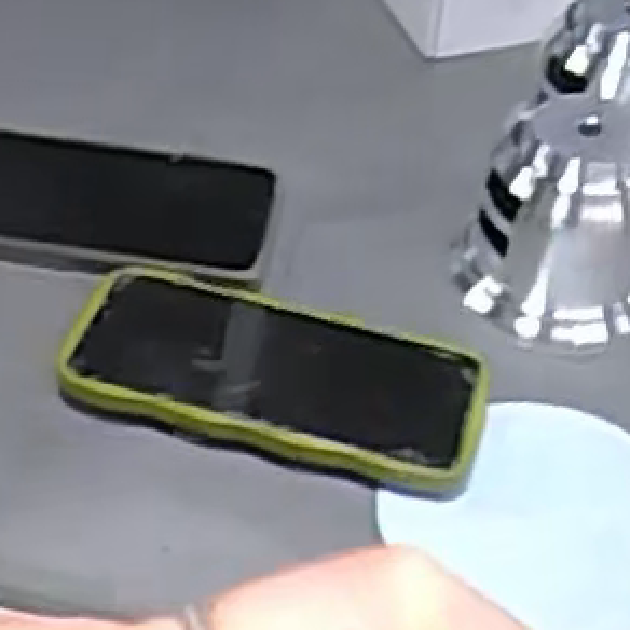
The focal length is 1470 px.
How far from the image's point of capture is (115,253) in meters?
0.635

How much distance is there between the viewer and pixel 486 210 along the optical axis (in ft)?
2.045

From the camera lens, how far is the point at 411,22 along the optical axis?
2.630 feet

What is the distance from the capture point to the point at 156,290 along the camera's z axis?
2.059ft

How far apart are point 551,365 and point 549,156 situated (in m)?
0.096

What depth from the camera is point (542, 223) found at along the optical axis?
611 millimetres

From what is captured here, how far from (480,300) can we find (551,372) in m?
0.044

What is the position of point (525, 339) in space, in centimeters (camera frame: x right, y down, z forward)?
(9.1, 1.1, 64.5)

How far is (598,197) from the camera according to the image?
23.45 inches

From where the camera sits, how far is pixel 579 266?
619 millimetres

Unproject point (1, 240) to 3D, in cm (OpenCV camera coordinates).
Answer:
(-14.0, -3.3, 64.8)

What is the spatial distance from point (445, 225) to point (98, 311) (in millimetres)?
162

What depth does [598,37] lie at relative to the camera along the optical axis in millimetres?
674

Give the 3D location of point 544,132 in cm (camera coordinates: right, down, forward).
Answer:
(9.4, -7.5, 60.4)

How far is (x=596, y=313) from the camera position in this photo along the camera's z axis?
627mm

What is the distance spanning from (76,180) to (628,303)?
0.254m
